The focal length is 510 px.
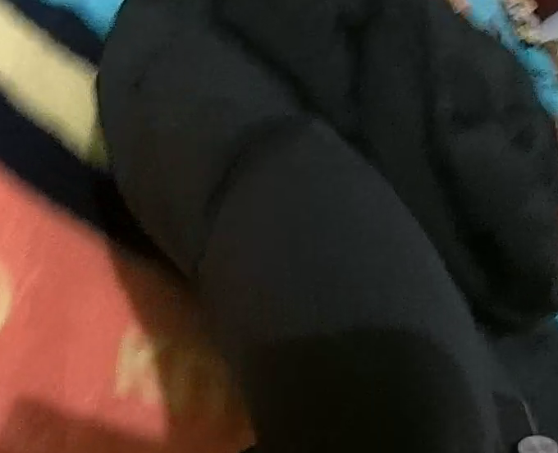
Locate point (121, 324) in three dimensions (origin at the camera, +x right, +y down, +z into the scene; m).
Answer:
(-0.062, 0.036, 0.184)

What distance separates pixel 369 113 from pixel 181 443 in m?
0.21

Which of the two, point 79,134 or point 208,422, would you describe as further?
point 79,134

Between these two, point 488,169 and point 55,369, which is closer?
point 55,369

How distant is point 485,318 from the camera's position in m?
0.31

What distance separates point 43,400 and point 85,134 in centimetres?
12.0

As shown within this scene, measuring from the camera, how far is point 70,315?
171 mm

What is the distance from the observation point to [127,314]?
18.8 centimetres

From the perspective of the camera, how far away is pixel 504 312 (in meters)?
0.30

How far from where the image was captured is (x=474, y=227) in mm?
280

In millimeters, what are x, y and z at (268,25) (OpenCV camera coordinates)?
(-11, -117, 281)

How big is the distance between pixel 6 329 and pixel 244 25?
20.7cm

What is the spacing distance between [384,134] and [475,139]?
0.06m

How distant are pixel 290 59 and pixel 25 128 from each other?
15.5 cm

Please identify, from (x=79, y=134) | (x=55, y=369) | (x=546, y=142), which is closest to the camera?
(x=55, y=369)

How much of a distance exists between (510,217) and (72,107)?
0.25 meters

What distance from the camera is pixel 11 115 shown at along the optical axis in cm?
19.6

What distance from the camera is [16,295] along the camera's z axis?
16.1cm

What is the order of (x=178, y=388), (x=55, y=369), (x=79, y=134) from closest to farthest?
(x=55, y=369) < (x=178, y=388) < (x=79, y=134)

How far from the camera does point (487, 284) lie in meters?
0.29

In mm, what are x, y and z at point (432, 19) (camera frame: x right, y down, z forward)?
(98, -142, 310)

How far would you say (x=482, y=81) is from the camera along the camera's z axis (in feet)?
1.03
